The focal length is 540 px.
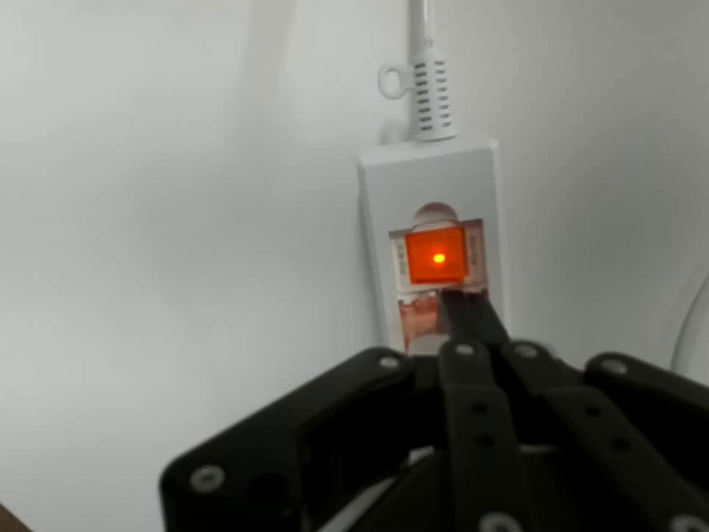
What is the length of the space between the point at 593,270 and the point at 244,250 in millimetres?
167

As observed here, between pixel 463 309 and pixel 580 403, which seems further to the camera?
pixel 463 309

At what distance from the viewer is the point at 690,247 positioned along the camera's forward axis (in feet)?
0.828

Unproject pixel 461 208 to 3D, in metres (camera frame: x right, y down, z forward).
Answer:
(0.038, -0.021, 0.194)

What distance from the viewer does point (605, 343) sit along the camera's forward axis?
0.266 m

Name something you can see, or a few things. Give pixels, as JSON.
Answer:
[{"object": "translucent cover", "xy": [421, 317]}]

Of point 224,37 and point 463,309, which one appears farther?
point 224,37

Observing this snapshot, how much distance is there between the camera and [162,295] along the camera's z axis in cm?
26.3

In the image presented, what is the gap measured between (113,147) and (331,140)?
97 millimetres

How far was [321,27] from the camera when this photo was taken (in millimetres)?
235

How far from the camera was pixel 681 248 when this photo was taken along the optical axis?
25.3 cm

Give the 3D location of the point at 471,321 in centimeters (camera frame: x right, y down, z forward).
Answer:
(3.2, 1.5, 14.5)

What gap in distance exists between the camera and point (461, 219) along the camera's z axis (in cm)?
19.5

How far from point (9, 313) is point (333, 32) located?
204mm

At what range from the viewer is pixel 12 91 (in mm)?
240

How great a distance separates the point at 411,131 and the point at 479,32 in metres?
0.050

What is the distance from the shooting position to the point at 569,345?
26.8 cm

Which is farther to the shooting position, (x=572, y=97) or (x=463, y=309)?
(x=572, y=97)
